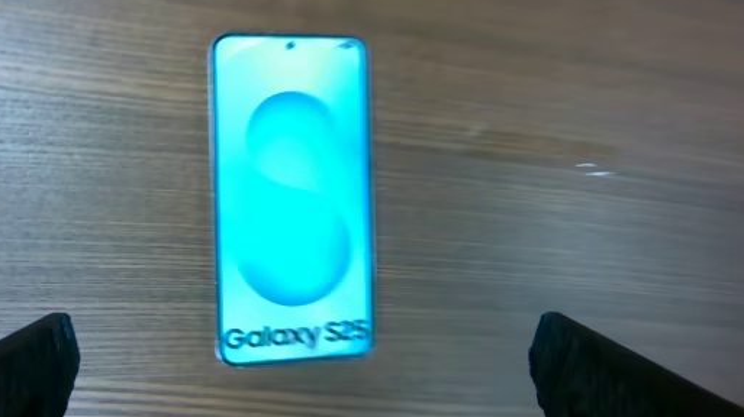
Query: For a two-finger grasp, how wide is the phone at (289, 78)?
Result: 0.071 meters
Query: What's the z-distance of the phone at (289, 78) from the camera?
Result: 0.209 meters
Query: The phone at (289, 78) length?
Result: 0.144 meters
